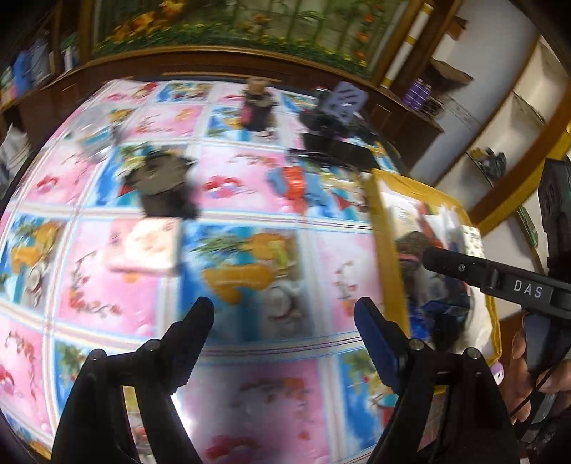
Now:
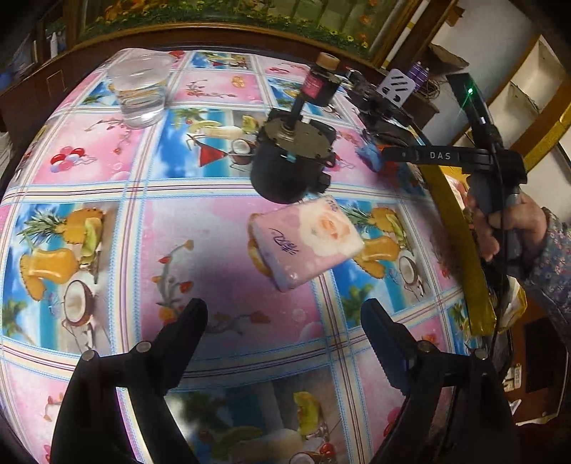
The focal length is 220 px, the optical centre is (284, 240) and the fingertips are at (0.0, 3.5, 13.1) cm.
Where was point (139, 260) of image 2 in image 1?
[67, 259]
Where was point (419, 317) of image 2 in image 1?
[279, 356]
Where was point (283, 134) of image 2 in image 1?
[145, 174]
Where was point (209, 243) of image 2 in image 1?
[105, 253]
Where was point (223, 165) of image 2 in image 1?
[131, 196]
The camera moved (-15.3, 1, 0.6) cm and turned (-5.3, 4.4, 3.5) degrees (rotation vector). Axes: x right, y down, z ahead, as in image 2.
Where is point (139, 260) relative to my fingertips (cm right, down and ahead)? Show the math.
Same point in image 1: (67, 259)
Lens distortion: too large to triangulate
Depth ≈ 13.3 cm
Right of the camera ≈ -10.5 cm
Down from the camera ≈ 1.5 cm
From the fingertips = (right, down, depth) - fingertips = (-10.5, 1.5, 13.3) - (0.0, 3.5, 13.1) = (-10.5, -2.0, 0.2) cm
Between the fingers? no
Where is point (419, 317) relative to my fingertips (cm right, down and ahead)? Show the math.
Same point in image 1: (279, 356)
Lens distortion: too large to triangulate
Depth ≈ 18.7 cm
Right of the camera ≈ 14.1 cm
Down from the camera ≈ 8.1 cm
From the fingertips = (right, down, depth) - fingertips = (14.1, 8.1, 18.7) - (0.0, 3.5, 13.1) = (14.1, 4.6, 5.6) cm
Between the fingers? no
